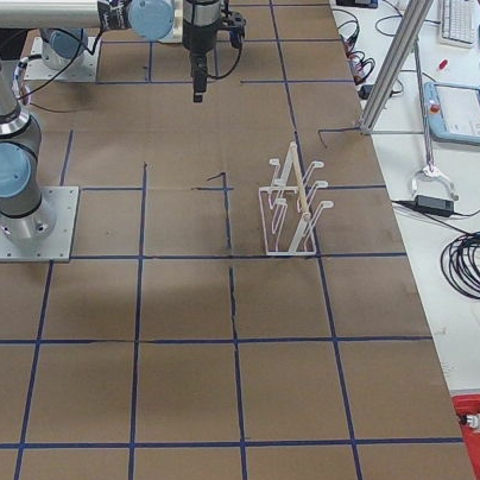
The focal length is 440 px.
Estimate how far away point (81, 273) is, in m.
1.156
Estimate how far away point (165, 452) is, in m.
0.936
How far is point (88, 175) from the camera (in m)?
1.324
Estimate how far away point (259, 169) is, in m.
1.331
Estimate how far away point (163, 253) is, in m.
1.183
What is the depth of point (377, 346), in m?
1.047
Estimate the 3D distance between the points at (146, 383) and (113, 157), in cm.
72.3
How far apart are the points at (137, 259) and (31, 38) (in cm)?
108.4
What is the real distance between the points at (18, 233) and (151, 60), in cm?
86.7
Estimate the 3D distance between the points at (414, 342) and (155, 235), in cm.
70.8
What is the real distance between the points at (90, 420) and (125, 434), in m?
0.085
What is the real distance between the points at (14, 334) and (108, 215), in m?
0.416
